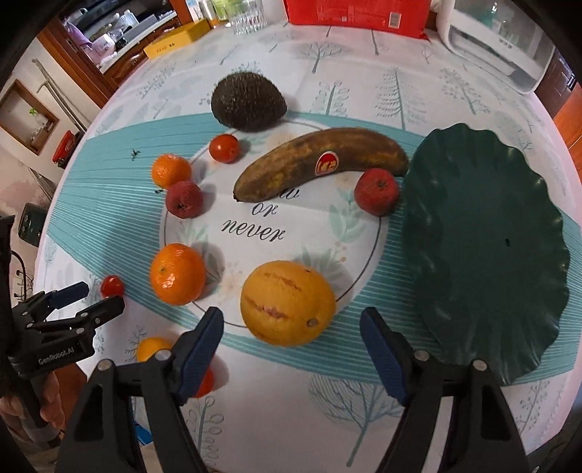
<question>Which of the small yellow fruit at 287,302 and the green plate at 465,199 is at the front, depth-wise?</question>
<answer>the small yellow fruit</answer>
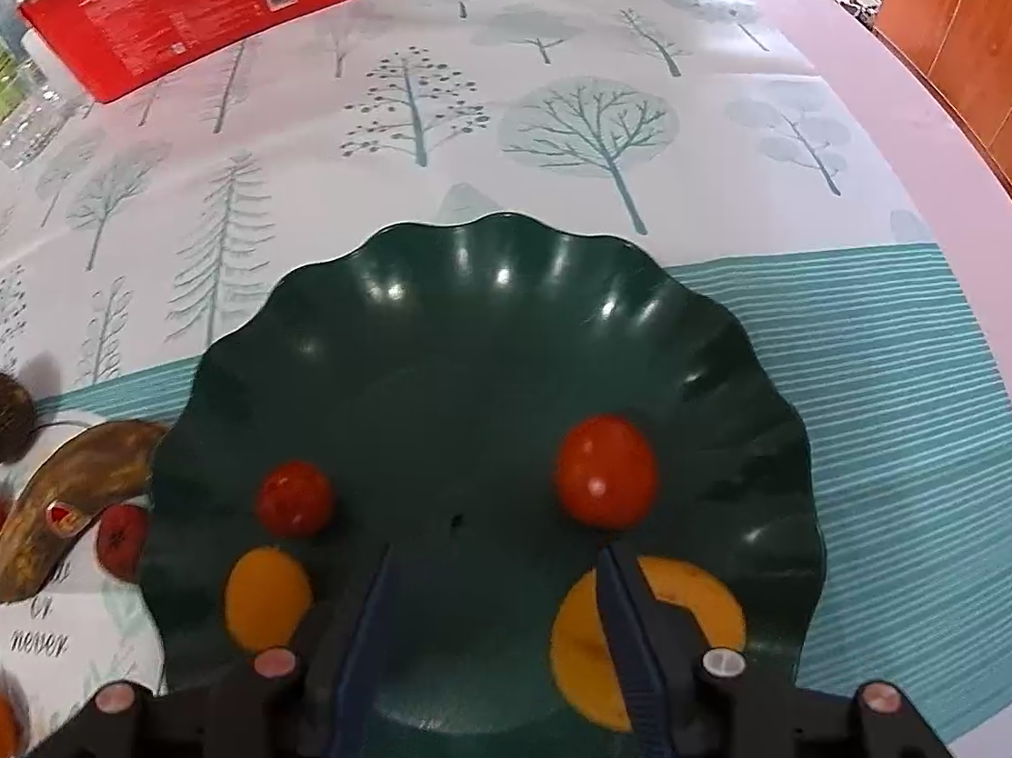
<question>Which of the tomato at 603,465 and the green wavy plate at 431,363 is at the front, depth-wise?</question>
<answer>the tomato</answer>
